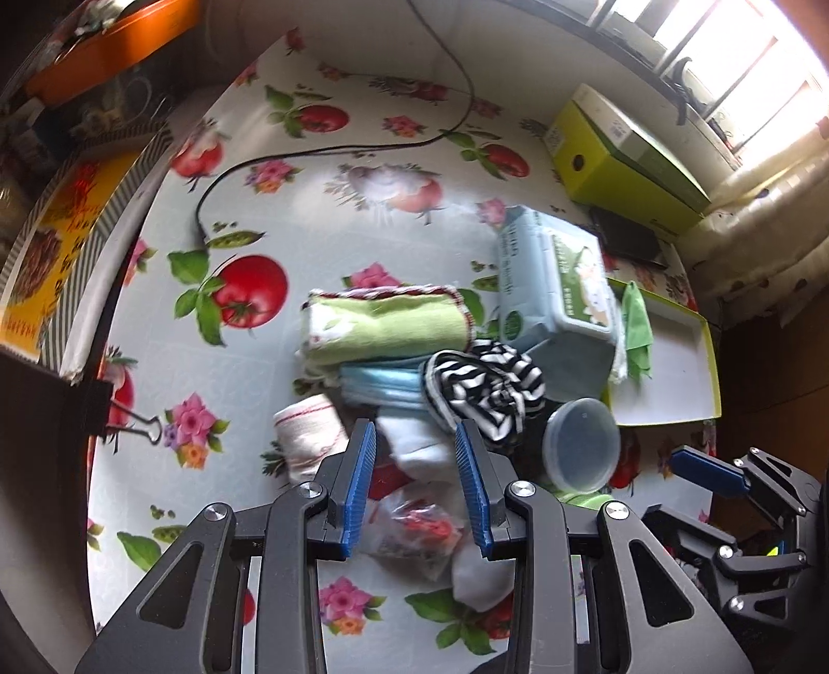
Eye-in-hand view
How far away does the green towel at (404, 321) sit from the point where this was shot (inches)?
8.2 in.
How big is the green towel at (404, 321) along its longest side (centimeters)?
11.5 cm.
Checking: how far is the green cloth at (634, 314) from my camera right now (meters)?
0.280 m.
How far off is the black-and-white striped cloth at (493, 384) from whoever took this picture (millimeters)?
187 mm.
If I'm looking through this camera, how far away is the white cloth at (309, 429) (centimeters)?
17.8 cm.
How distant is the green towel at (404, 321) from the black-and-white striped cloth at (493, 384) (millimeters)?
70 mm.
